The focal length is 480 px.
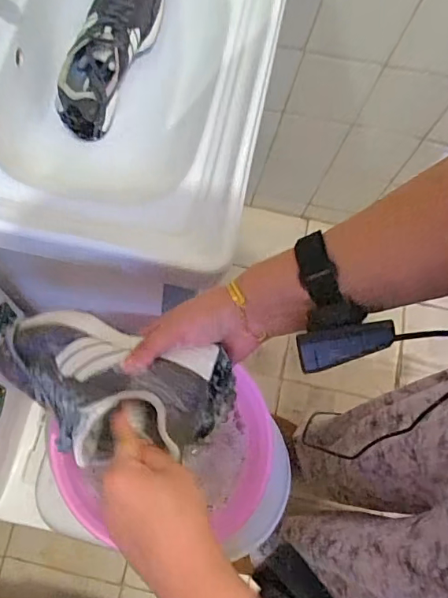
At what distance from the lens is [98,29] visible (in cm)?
76.7

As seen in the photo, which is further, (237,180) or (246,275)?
(237,180)

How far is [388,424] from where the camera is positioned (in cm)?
74.7

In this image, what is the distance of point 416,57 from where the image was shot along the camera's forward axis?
1027 millimetres

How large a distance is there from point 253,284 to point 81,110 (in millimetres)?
503

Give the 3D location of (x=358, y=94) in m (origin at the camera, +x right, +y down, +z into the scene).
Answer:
(0.281, -0.436, 1.235)

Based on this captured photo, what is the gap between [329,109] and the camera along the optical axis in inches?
49.46

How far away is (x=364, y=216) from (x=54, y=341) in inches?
11.35

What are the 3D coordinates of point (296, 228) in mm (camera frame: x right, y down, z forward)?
(204, -191, 1629)

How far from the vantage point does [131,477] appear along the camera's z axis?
0.312 m

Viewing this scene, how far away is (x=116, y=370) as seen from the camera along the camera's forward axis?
40.7 cm

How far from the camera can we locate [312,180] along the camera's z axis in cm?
148.3

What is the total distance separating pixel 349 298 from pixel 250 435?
43.1cm

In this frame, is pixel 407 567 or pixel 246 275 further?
pixel 407 567

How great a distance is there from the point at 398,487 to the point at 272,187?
3.120 feet

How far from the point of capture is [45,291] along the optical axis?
74.1 cm

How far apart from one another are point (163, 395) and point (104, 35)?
2.013 feet

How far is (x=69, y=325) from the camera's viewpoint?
0.451 meters

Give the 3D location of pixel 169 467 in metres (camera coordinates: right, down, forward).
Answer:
(-0.042, 0.127, 0.331)

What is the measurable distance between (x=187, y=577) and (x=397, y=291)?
10.19 inches
